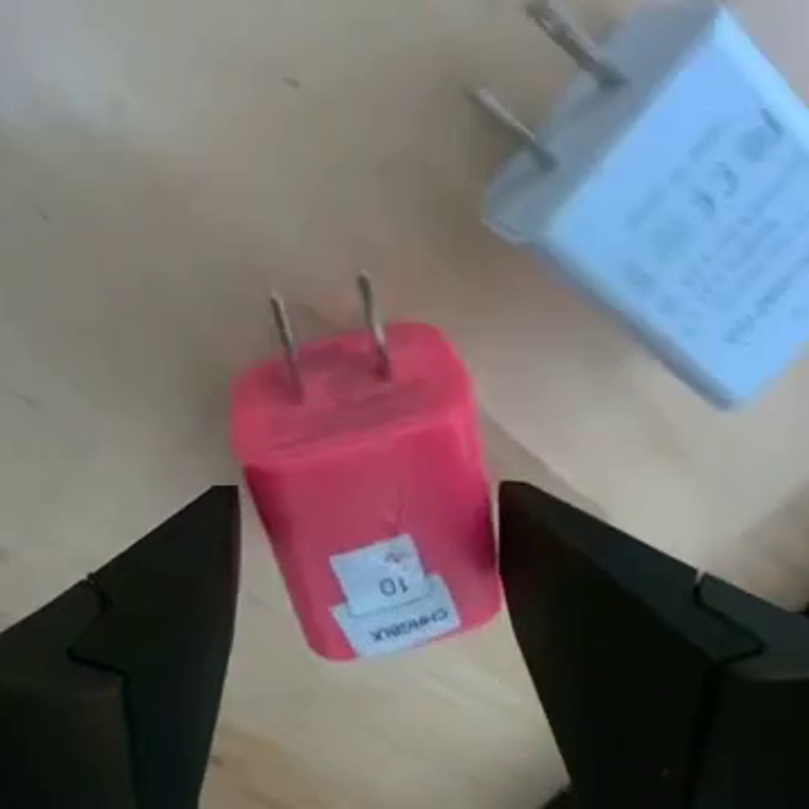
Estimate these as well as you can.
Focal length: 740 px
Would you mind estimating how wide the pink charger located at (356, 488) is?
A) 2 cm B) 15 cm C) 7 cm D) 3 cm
D) 3 cm

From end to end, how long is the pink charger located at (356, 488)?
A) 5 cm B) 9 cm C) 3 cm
A) 5 cm

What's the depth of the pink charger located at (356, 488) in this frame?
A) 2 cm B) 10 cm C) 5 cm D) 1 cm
B) 10 cm

